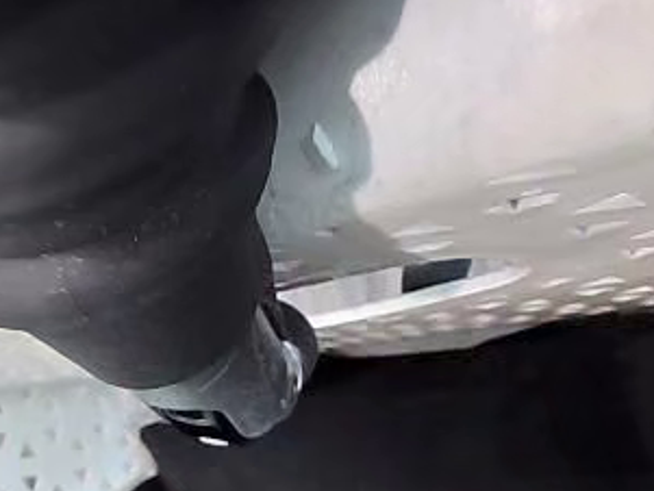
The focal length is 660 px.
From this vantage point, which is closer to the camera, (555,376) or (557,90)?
(557,90)

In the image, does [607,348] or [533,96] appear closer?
[533,96]

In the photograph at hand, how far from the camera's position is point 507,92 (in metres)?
0.067

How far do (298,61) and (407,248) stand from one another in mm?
33

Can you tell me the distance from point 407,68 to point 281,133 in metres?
0.016

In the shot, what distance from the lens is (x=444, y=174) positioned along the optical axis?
74 millimetres

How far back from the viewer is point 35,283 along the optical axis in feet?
0.198

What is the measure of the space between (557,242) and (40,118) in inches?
2.96

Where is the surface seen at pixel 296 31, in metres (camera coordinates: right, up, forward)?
(-0.003, 0.021, 0.070)

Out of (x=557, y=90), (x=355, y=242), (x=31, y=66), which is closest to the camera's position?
(x=31, y=66)

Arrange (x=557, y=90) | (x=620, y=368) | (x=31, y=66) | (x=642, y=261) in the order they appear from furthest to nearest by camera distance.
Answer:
(x=620, y=368), (x=642, y=261), (x=557, y=90), (x=31, y=66)

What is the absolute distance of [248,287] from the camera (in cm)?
7.9

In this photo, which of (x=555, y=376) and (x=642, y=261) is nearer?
(x=642, y=261)

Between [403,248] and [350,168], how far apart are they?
0.022m

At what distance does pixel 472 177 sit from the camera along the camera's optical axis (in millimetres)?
74

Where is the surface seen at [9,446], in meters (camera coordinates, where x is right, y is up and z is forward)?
(-0.098, -0.062, 0.188)

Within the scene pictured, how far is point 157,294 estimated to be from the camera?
0.217 feet

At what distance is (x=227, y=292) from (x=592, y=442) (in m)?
0.114

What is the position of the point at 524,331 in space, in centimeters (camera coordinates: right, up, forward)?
(4.8, -2.2, 16.8)

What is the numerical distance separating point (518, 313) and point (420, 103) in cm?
8.9

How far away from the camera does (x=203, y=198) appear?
6.2cm

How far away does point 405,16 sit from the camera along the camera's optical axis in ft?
0.216

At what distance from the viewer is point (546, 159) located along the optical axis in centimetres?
7.0
